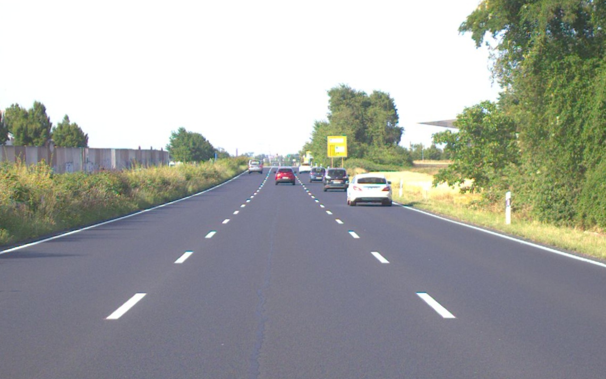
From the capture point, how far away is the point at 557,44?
54.5 m

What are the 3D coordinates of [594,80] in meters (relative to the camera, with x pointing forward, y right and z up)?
(54.65, 8.76, 3.25)

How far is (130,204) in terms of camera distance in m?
64.7

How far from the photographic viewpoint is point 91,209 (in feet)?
172

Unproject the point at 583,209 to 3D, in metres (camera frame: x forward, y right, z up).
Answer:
(55.54, 8.56, -0.60)

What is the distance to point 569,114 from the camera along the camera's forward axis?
179ft

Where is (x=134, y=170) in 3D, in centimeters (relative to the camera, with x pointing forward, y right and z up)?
(7539, -698, 77)

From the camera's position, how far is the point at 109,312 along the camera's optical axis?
19557 mm

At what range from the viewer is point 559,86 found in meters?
54.7

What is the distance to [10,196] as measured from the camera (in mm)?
40543

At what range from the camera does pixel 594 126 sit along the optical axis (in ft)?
179

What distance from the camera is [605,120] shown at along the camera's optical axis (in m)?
54.4
